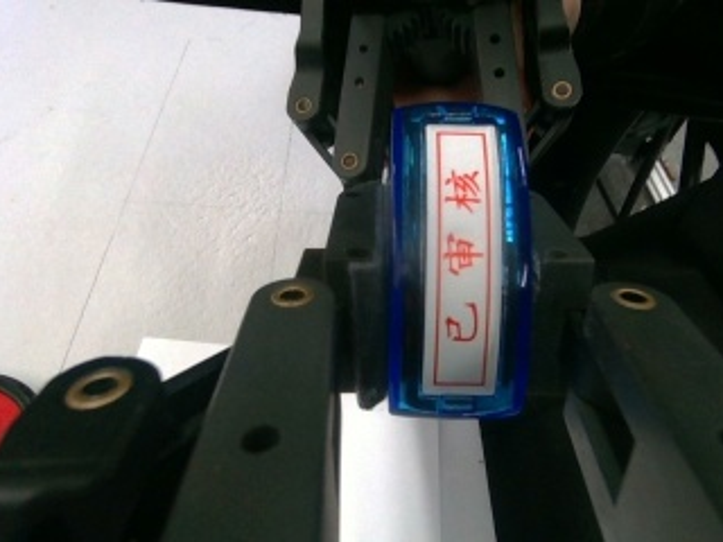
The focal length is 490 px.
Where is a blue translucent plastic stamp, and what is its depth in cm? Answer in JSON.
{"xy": [459, 254], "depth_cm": 8.5}
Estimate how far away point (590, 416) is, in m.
0.079
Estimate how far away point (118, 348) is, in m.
0.238
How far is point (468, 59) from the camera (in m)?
0.162
